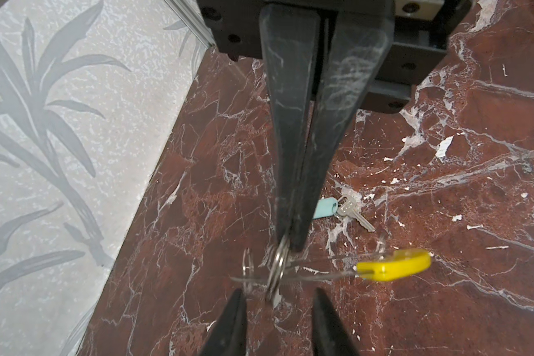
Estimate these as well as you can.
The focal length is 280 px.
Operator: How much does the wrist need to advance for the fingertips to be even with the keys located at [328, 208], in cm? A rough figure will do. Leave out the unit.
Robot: 20
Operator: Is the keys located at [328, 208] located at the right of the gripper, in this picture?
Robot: yep
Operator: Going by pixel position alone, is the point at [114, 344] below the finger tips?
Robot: yep
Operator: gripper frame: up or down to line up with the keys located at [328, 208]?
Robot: down
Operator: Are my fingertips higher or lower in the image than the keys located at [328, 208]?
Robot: lower
